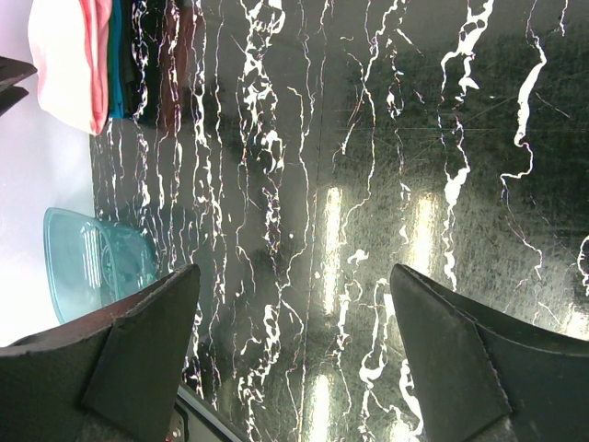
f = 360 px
Say which is more distant from the camera: the spot at (359, 363) or the spot at (203, 240). Comparing how far the spot at (359, 363) and the spot at (203, 240) are from the camera, the farther is the spot at (203, 240).
Give an estimate of the distance between the spot at (384, 257) and the spot at (203, 240). The spot at (384, 257) and the spot at (203, 240) are 27cm apart.
Work out how far the spot at (515, 220) is from the camera's viewpoint. The spot at (515, 220) lies at roughly 23cm from the camera.
